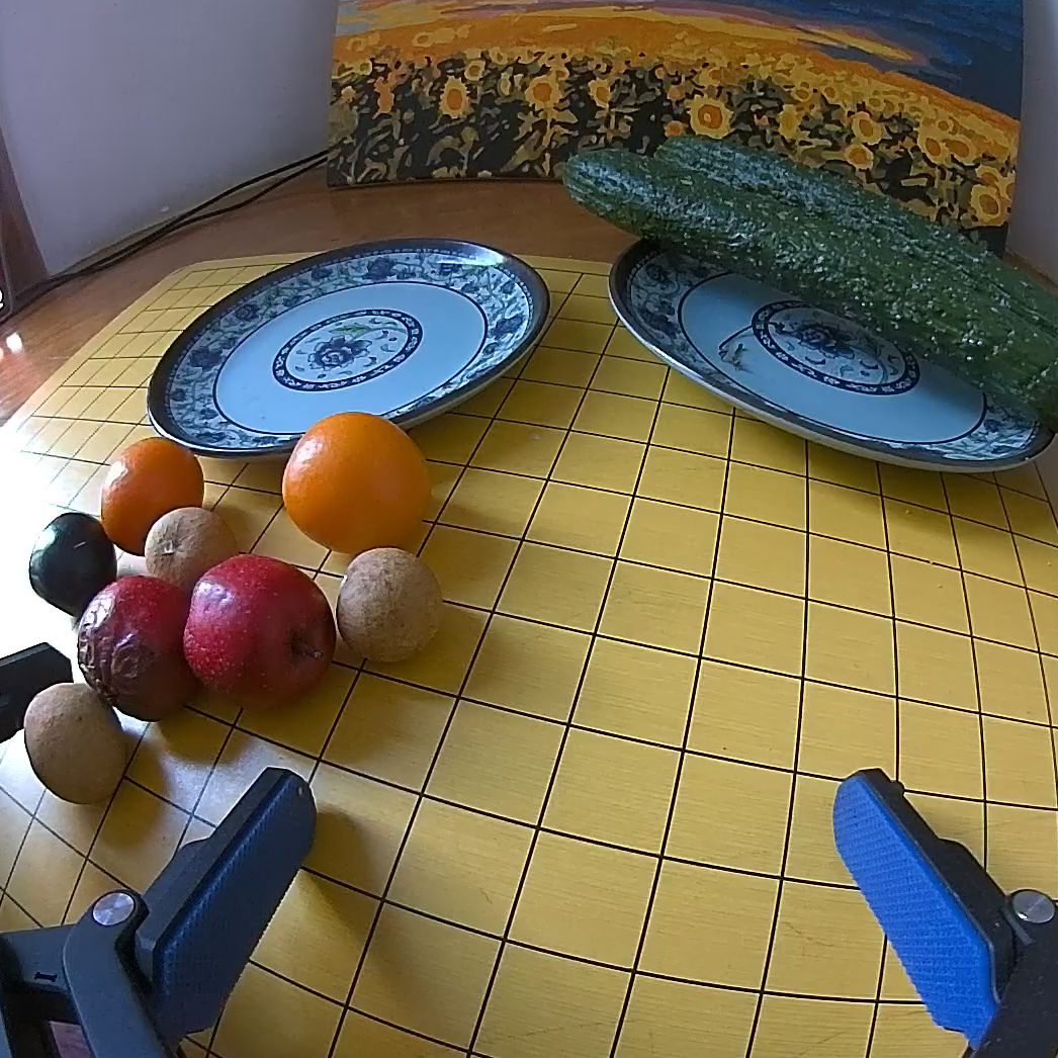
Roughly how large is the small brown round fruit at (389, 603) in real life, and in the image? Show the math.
True size: about 2.4 cm
Opposite edges: (389, 547), (389, 662)
Size in the image = 662 - 547 = 115 px
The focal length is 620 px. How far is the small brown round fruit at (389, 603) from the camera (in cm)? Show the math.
Depth = focal length * true size / size in the image = 620 * 2.4 / 115 = 12.9 cm
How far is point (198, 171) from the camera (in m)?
0.37
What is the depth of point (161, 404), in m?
0.17
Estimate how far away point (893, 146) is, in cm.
28.4
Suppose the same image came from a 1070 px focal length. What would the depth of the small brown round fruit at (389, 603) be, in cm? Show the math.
Depth = focal length * true size / size in the image = 1070 * 2.4 / 115 = 22.3 cm
